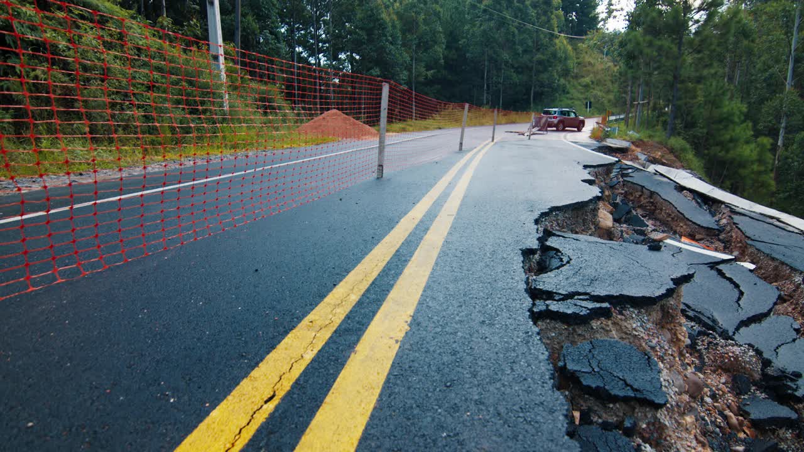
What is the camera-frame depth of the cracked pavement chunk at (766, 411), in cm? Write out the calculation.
Edges: (740, 406), (797, 419)
Real size across the view ≈ 34.9 cm
Size in the image = √((797 - 740)² + (419 - 406)²) = 58 px
Focal length ≈ 380 px
Depth = focal length · real size / size in the image = 380 · 34.9 / 58 = 228.7 cm
